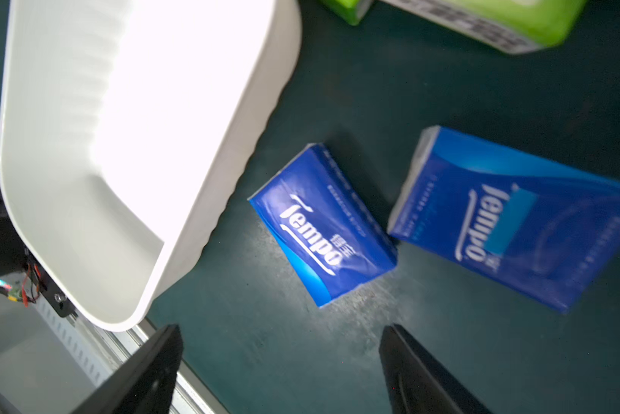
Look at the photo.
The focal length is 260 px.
Project the fingertip-to-dark blue pack vector onto the approach axis: how long is it? Measure in inches.
=> 2.4 in
Compared with the jaws, is the dark blue pack on the left or the right?
=> right
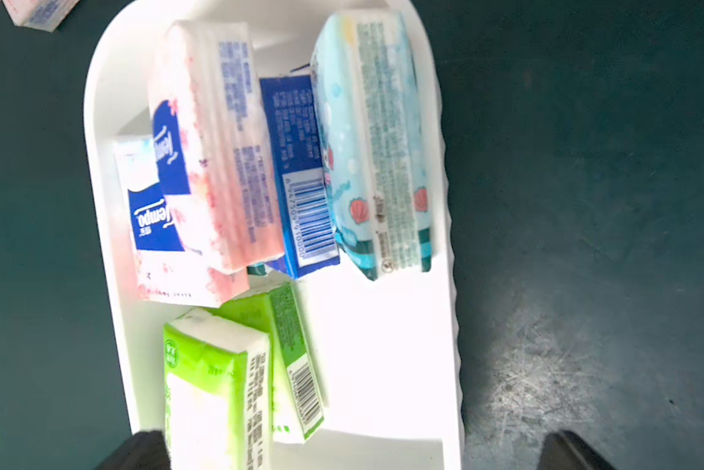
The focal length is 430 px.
Project the fingertip-to-teal pack vector onto the approach axis: how long is it? Measure in inches.
=> 2.5 in
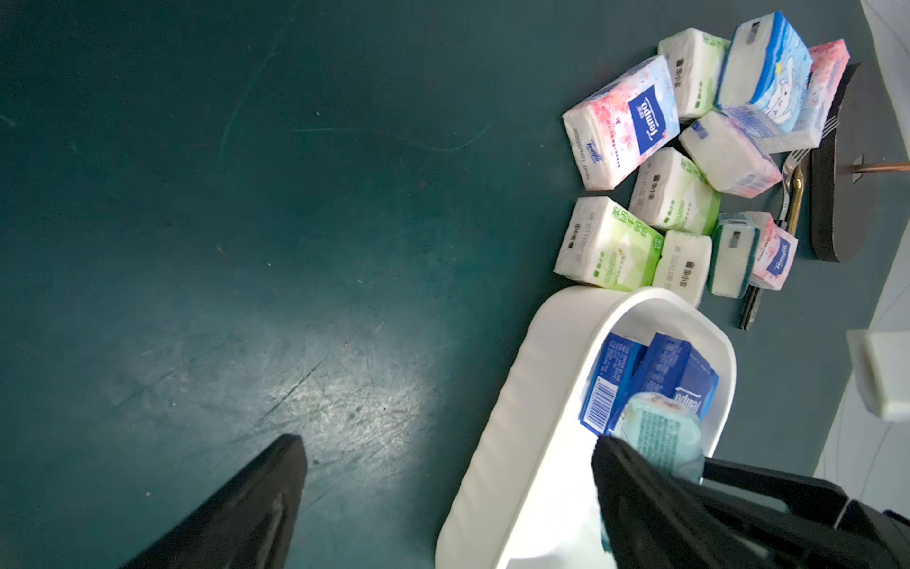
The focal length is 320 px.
Project the fingertip-to-pocket tissues at <674, 197> vector onto the approach axis: how long is it? Measure in inches.
=> 6.5 in
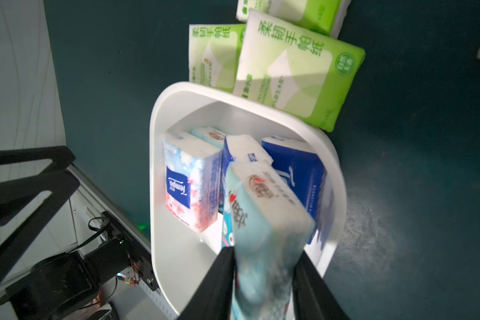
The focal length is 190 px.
Project the fingertip-to-green pack at <296, 70> vector onto the approach axis: how long is it? Measure in inches.
=> 2.5 in
